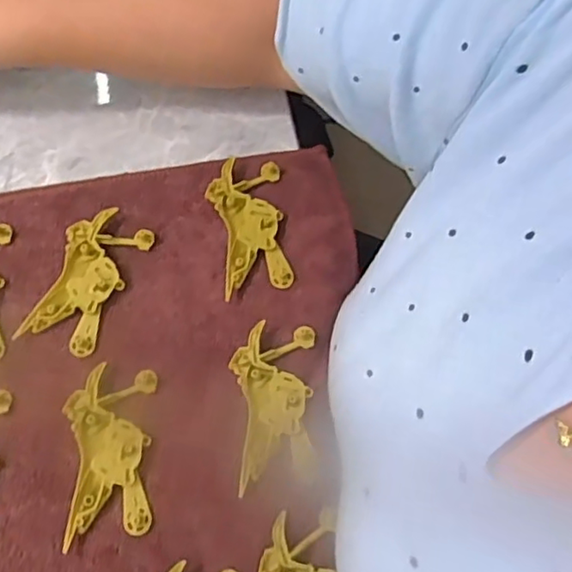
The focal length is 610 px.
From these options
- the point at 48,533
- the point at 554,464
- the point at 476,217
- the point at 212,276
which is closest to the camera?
the point at 554,464

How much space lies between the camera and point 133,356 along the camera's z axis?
0.402 metres

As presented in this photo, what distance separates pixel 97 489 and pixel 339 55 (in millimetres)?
299

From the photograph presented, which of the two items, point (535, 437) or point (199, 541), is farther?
point (199, 541)

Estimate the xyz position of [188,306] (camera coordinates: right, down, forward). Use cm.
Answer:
(-6.7, 1.4, 41.9)

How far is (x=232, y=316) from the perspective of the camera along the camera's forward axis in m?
0.417

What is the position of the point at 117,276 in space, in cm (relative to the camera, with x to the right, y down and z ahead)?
(-11.6, -0.7, 42.0)

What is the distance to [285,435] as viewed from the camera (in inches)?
14.85

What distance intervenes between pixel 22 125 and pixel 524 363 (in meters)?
0.410

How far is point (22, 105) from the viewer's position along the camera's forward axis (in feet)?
1.580

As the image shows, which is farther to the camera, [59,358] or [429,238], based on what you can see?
[59,358]

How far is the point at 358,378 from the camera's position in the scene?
337 mm

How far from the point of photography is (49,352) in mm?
400

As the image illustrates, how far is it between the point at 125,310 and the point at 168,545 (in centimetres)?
15.2

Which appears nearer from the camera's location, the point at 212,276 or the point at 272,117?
the point at 212,276

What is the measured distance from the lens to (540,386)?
0.774 ft

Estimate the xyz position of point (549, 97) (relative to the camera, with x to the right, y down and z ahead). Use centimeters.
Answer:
(11.1, -8.0, 26.0)

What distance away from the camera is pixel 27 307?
16.20 inches

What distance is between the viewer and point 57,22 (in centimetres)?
40.1

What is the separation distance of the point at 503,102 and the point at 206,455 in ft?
0.854

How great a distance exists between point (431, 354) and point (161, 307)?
199 millimetres

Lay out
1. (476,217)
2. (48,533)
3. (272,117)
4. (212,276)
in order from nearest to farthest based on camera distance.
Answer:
(476,217) → (48,533) → (212,276) → (272,117)

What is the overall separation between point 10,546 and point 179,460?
0.355 feet
